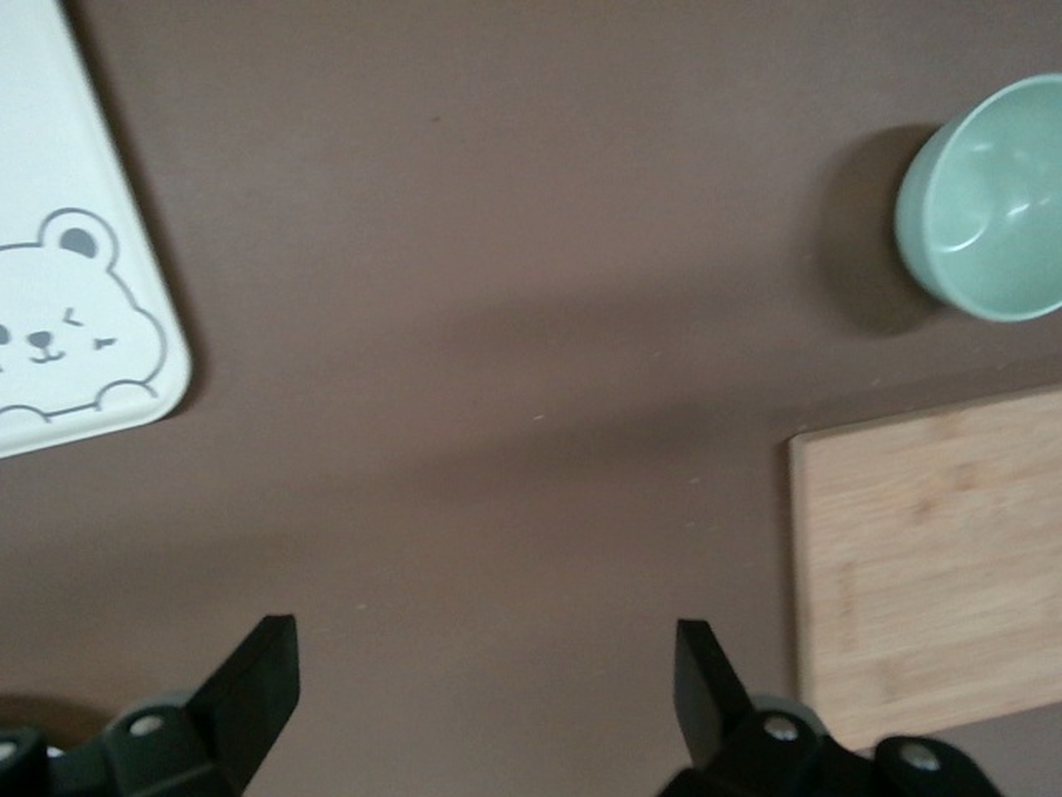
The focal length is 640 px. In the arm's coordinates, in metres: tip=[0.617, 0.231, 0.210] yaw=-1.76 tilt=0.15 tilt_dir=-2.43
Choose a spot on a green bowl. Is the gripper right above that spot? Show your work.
Green bowl: at (984, 201)
Spot straight below the gripper: (470, 430)
Error right in the picture ≈ 0.298 m
Error up in the picture ≈ 0.127 m
Picture right, in the arm's axes = (cos(yaw), sin(yaw)) = (cos(-1.76), sin(-1.76)) = (-0.188, -0.982)
Picture up, in the arm's axes = (-sin(yaw), cos(yaw)) = (0.982, -0.188)
Move = error right · picture right + error up · picture up = 0.298 · (-0.188, -0.982) + 0.127 · (0.982, -0.188) = (0.069, -0.317) m
Goal = tip + move = (0.617, 0.231) + (0.069, -0.317) = (0.686, -0.086) m
Distance to move = √(0.069² + (-0.317)²) = 0.324 m
Lined up (within 0.02 m)? 0.324 ≥ 0.02, so no
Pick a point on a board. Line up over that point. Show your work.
Board: at (928, 567)
Spot straight below the gripper: (470, 430)
Error right in the picture ≈ 0.296 m
Error up in the picture ≈ -0.102 m
Picture right, in the arm's axes = (cos(yaw), sin(yaw)) = (cos(-1.76), sin(-1.76)) = (-0.188, -0.982)
Picture up, in the arm's axes = (-sin(yaw), cos(yaw)) = (0.982, -0.188)
Move = error right · picture right + error up · picture up = 0.296 · (-0.188, -0.982) + (-0.102) · (0.982, -0.188) = (-0.156, -0.271) m
Goal = tip + move = (0.617, 0.231) + (-0.156, -0.271) = (0.461, -0.040) m
Distance to move = √((-0.156)² + (-0.271)²) = 0.313 m
Lined up to begin with (within 0.02 m)? 0.313 ≥ 0.02, so no
